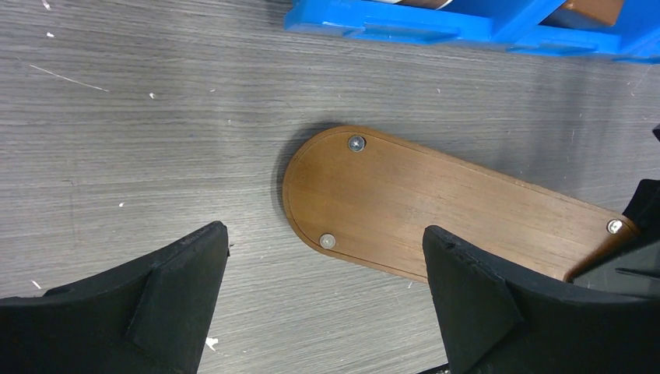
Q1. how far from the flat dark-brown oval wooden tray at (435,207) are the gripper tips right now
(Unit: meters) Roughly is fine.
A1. Approximately 0.13 m.

